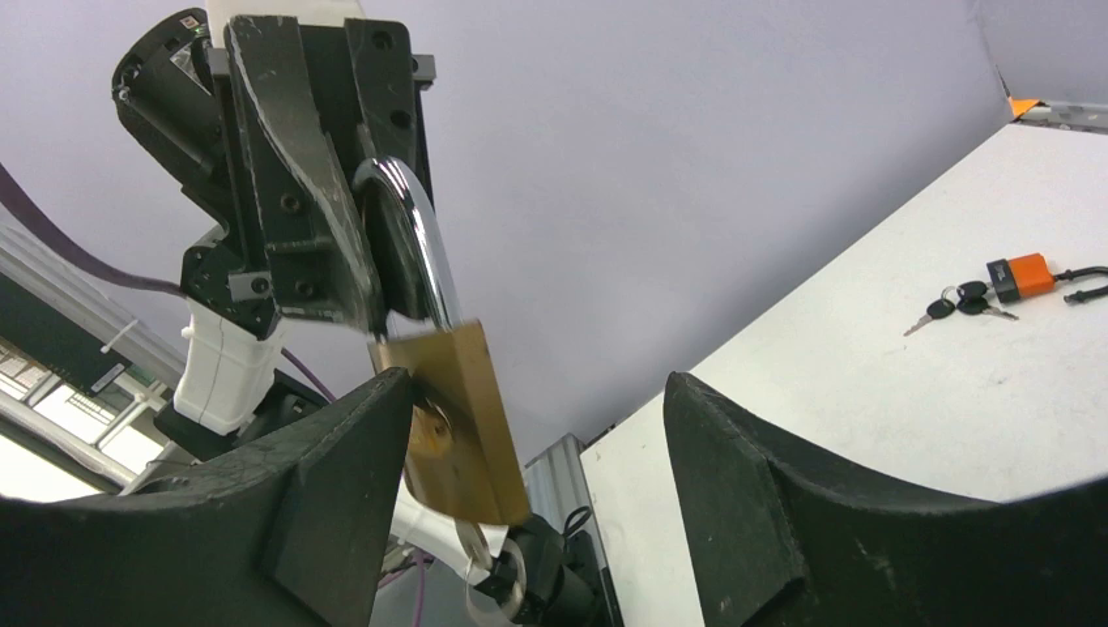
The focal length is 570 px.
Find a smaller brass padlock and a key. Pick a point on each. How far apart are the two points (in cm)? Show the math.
Smaller brass padlock: pixel (463, 476), depth ≈ 14.0 cm
Key: pixel (940, 307), depth ≈ 57.3 cm
Difference in the image plane ≈ 42.2 cm
Depth difference = 57.3 − 14.0 = 43.3 cm
Total distance = √(difference in the image plane² + depth difference²) = √(42.2² + 43.3²) = 60.5 cm
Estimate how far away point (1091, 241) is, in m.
0.521
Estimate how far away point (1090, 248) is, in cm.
51.6
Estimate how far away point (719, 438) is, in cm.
10.2
